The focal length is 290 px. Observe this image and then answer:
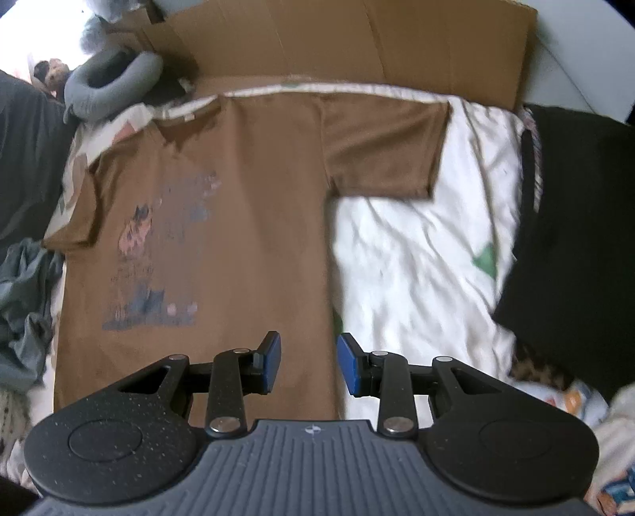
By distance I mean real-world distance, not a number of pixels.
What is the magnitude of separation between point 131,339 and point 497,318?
456 millimetres

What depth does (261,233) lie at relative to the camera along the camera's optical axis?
0.354m

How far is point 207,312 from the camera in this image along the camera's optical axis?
1.120 feet

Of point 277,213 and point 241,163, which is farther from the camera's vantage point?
point 241,163

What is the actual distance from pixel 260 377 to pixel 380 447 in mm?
52

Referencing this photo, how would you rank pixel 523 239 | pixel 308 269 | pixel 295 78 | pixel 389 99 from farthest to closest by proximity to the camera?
pixel 295 78, pixel 389 99, pixel 308 269, pixel 523 239

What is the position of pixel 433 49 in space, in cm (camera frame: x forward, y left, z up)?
(30.9, -17.1, 31.5)

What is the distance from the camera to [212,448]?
0.047 m

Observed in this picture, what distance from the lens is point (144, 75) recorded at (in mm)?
515

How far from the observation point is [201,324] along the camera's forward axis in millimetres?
338

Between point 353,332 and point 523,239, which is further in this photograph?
point 353,332

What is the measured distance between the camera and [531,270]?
0.216 m

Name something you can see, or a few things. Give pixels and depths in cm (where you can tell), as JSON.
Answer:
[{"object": "white printed sheet", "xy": [417, 258], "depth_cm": 30.4}, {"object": "black garment", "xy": [576, 238]}]

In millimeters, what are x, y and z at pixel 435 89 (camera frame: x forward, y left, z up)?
(375, -193, 285)

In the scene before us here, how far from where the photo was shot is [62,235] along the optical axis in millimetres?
449

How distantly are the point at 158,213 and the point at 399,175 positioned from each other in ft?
1.207

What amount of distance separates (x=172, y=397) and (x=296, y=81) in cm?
59.3

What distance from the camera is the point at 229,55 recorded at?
497 millimetres
